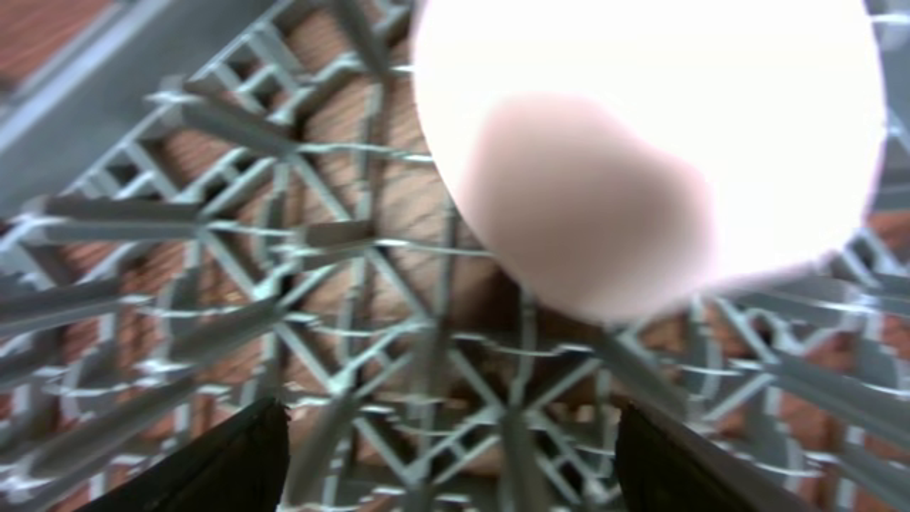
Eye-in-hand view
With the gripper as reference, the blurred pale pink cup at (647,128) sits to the right.
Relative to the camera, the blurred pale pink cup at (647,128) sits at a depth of 12.1 cm.
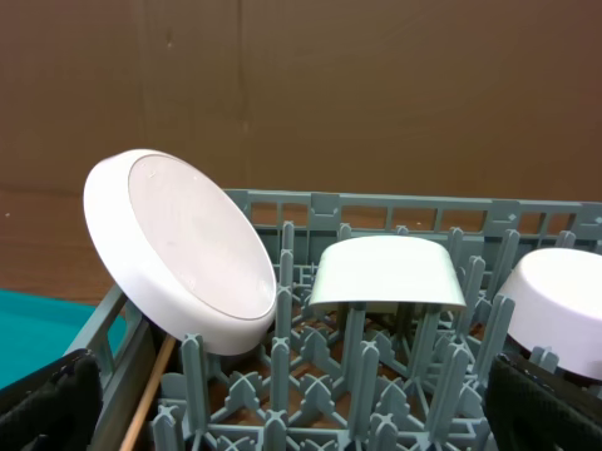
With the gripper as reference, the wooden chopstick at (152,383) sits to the left.
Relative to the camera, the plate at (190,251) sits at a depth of 28.8 cm.
